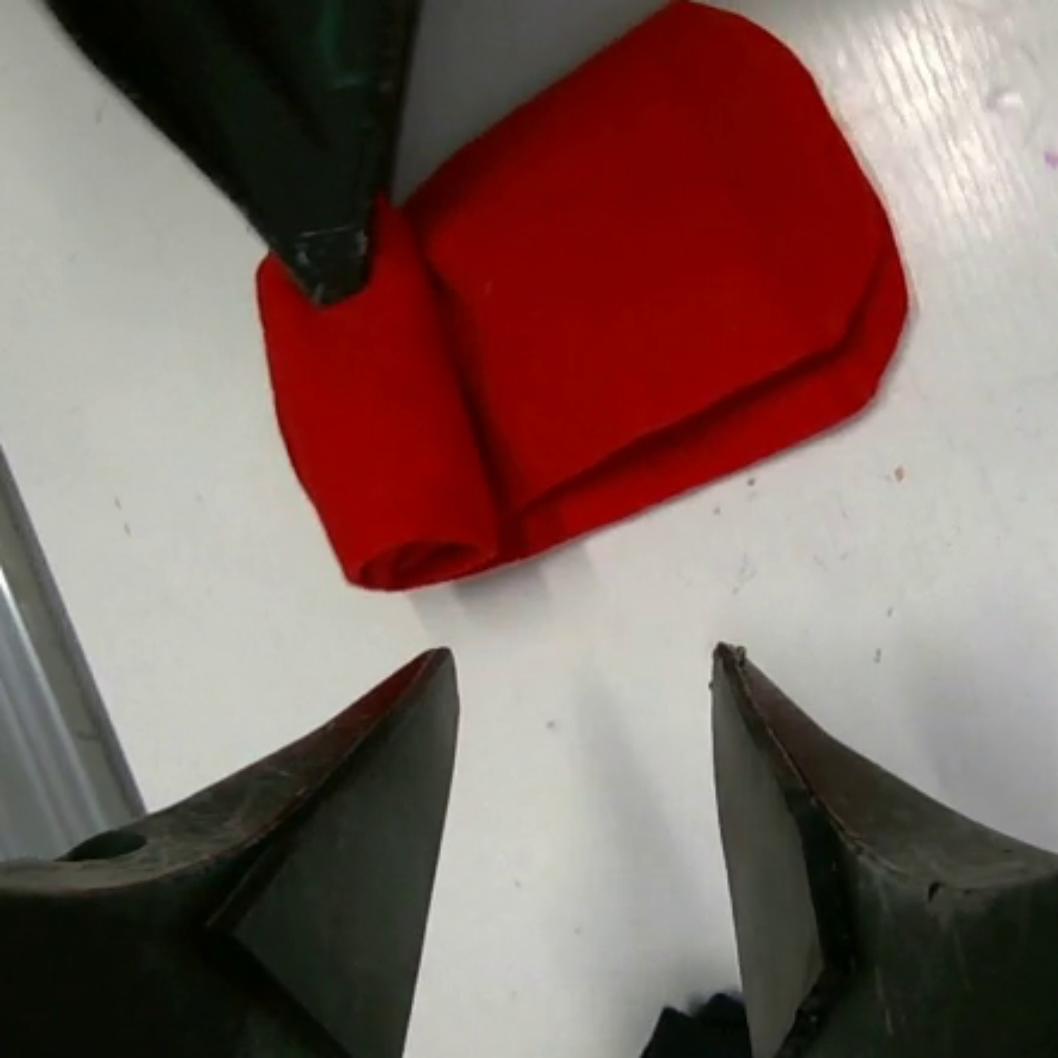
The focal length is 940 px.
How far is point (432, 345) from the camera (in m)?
0.21
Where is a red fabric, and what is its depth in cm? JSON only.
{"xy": [645, 288], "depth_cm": 20.2}
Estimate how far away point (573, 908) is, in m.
0.24
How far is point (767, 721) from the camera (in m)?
0.11
